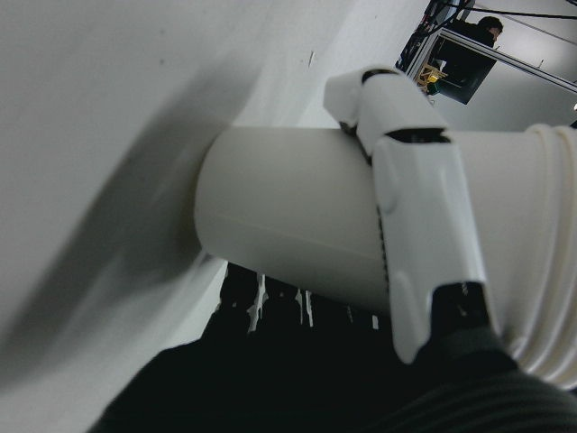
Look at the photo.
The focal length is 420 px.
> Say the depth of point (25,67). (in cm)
It's about 7 cm away.
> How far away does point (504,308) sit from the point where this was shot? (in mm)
Around 100 mm.
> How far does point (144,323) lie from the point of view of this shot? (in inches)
Approximately 7 in.
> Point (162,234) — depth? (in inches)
About 6 in.
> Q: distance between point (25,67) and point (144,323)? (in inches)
They're about 5 in apart.
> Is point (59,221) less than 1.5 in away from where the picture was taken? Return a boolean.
False
